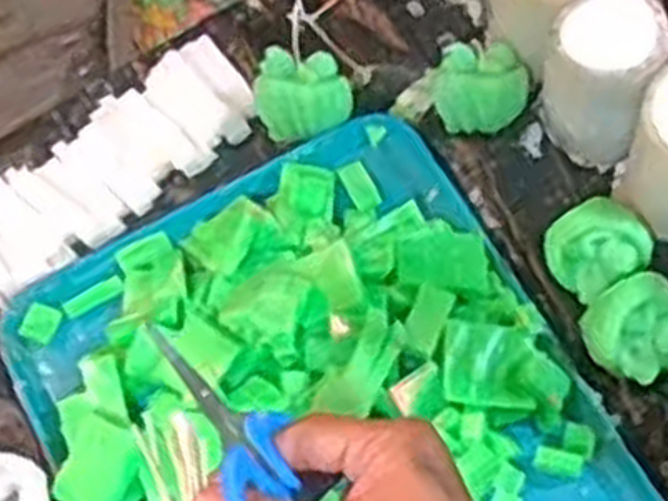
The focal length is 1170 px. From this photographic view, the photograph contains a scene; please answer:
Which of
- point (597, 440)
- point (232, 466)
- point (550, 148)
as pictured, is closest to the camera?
point (232, 466)

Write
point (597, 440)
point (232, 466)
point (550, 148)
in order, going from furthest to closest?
point (550, 148)
point (597, 440)
point (232, 466)

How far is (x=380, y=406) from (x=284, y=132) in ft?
0.801

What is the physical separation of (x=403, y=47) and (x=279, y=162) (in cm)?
13.8

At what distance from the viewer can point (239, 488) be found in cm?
46.2

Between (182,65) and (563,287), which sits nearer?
(563,287)

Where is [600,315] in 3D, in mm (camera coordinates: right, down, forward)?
(180, 44, 777)

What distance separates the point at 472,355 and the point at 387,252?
9.6 centimetres

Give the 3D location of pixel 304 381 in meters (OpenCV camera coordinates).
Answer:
(-0.019, 0.088, 0.783)

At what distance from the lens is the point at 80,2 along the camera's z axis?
1530mm

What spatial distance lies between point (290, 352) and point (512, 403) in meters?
0.152

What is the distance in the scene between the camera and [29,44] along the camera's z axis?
153.4 cm

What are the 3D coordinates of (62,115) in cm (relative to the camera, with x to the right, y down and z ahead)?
(-21.0, -10.4, 94.2)

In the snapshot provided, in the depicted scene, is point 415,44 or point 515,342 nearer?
point 515,342

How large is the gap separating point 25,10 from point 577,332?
0.951 m

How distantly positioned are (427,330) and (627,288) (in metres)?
0.137

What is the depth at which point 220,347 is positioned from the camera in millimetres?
798

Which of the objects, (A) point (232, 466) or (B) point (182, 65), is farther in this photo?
(B) point (182, 65)

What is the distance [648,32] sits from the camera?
30.50 inches

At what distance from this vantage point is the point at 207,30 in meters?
0.958

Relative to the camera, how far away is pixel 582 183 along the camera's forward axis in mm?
859

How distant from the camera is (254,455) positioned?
1.538ft

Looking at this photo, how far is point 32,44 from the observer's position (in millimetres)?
1535
